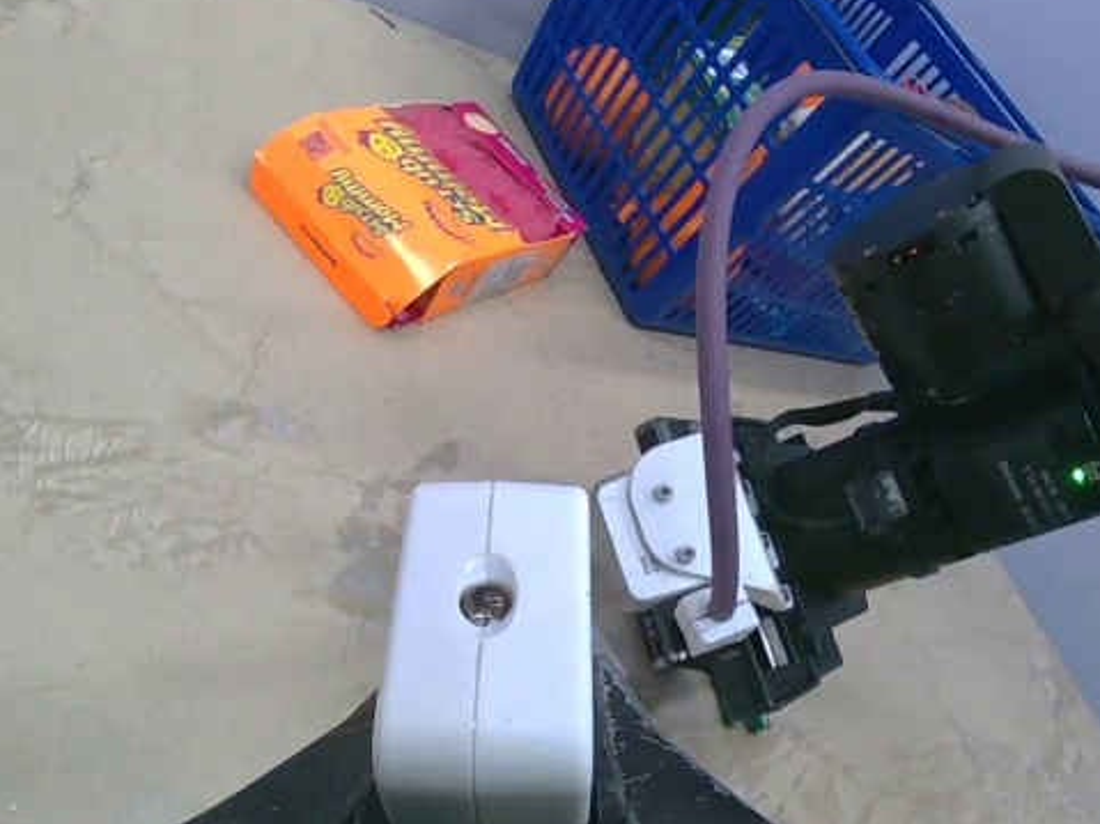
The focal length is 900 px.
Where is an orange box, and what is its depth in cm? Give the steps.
Location: (419, 230)
Edge pixels: (332, 112), (494, 293)
Size in pixels = sqrt((494 - 332)^2 + (293 - 112)^2) = 243 px
Actual size ≈ 11.8 cm
Depth = focal length * actual size / size in pixels = 900 * 11.8 / 243 = 43.7 cm
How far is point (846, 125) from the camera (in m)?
0.448
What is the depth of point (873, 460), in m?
0.307
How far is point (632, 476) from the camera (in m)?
0.270
